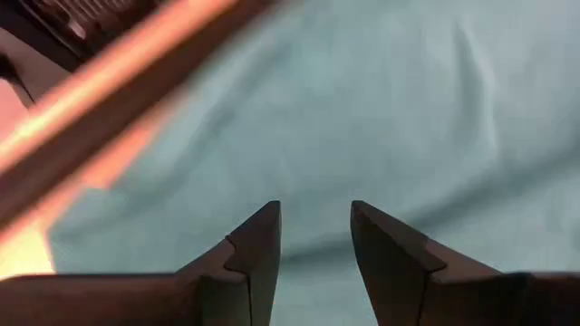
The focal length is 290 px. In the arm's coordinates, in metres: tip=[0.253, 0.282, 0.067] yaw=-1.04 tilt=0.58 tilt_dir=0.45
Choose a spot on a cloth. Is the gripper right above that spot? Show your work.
Cloth: at (315, 217)
Going straight down, the gripper lands at: (304, 223)
Error right in the image ≈ 0.006 m
Error up in the image ≈ 0.003 m
Image right, in the arm's axes = (cos(yaw), sin(yaw)) = (cos(-1.04), sin(-1.04)) = (0.506, -0.862)
Image up, in the arm's axes = (-sin(yaw), cos(yaw)) = (0.862, 0.506)
Move = error right * image right + error up * image up = 0.006 * (0.506, -0.862) + 0.003 * (0.862, 0.506) = (0.006, -0.004) m
Goal = tip + move = (0.253, 0.282) + (0.006, -0.004) = (0.259, 0.278) m
Distance to move = sqrt(0.006^2 + (-0.004)^2) = 0.007 m
Lined up (within 0.02 m)? 0.007 < 0.02, so yes
